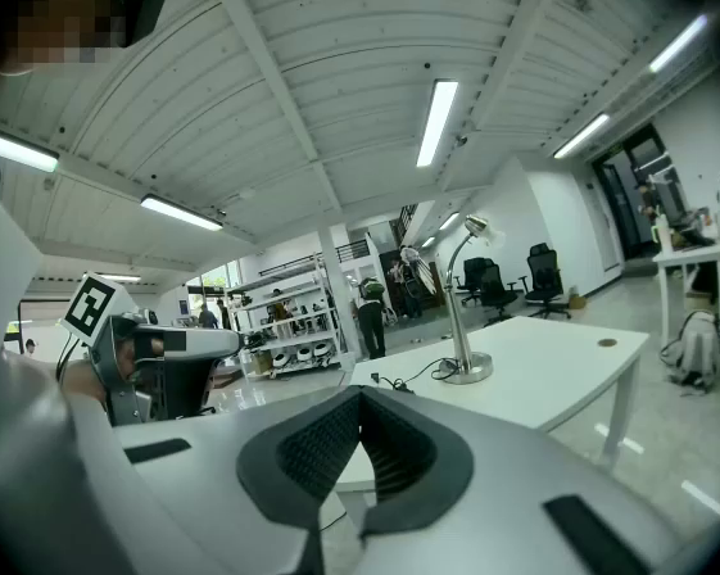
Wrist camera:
Prompt: quick q: the desk lamp at pixel [462, 348] under 1.1m from the cam?
Response: Yes

Prompt: What distance separates point [316, 113] from the camera? Reply in plain English.
Response: From the viewpoint of this photo, point [316, 113] is 1.5m away.

Prompt: In three-dimensional space, how far apart are point [316, 113] and point [239, 205]? Reply in plain English.
Response: Measured in 3D, the distance from point [316, 113] to point [239, 205] is 1.8m.

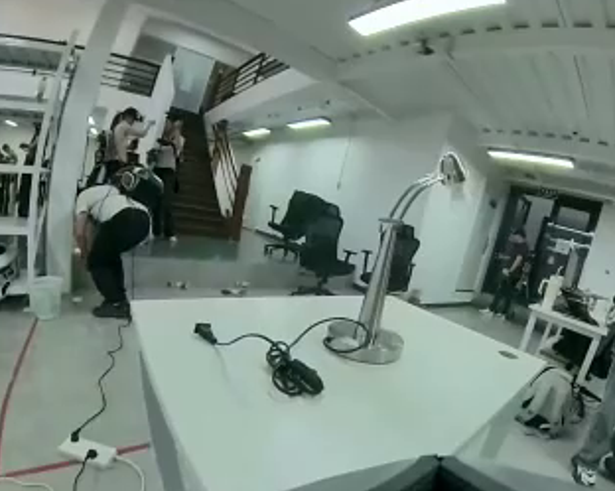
Prompt: quick q: the counter at pixel [318, 424] under 0.47m from the cam?
Response: Yes

Prompt: What distance separates point [200, 257] from the camera? Reply in plain English.
Response: From the viewpoint of this photo, point [200, 257] is 3.8m away.

Prompt: In three-dimensional space, how far apart are point [200, 257] and the counter at pixel [318, 424]? Reply in plain English.
Response: Measured in 3D, the distance from point [200, 257] to the counter at pixel [318, 424] is 3.7m.

